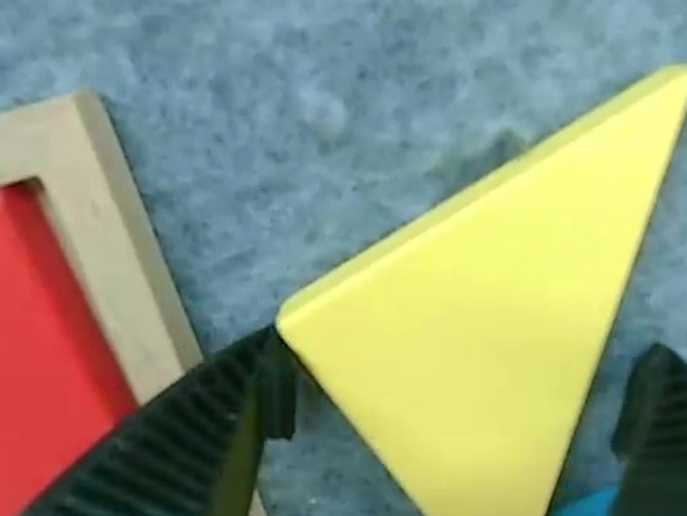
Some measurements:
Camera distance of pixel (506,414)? 11.2 cm
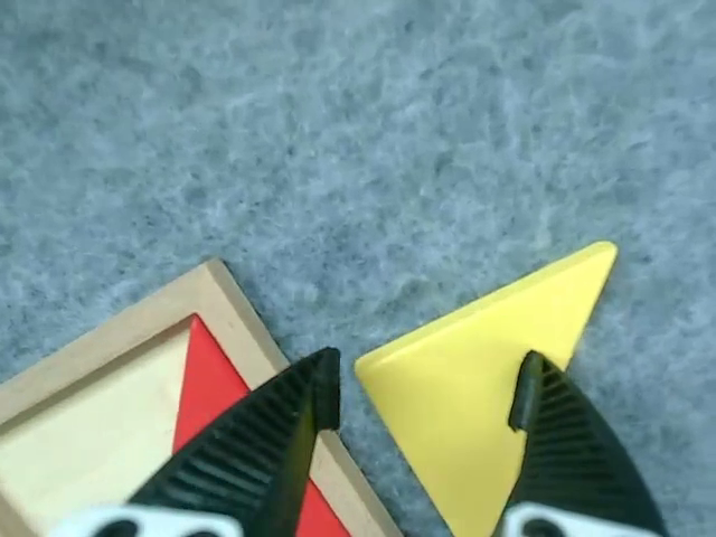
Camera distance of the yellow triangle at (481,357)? 12.0 cm
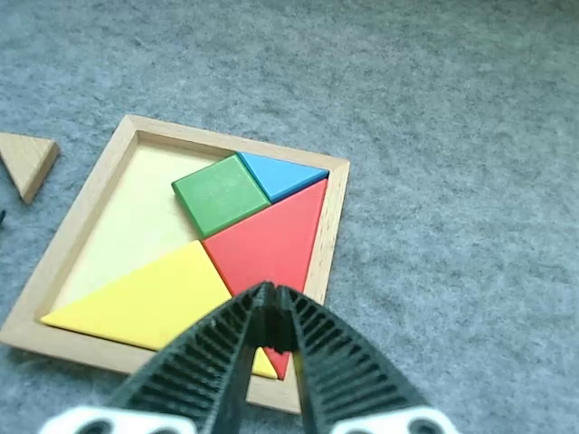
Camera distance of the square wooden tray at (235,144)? 20.9 cm
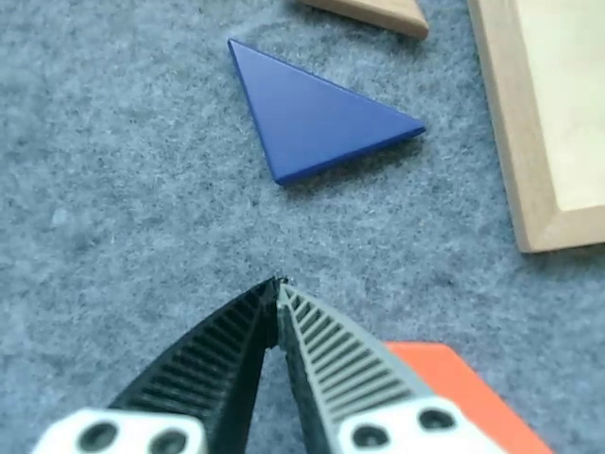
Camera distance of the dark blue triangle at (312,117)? 12.5 cm
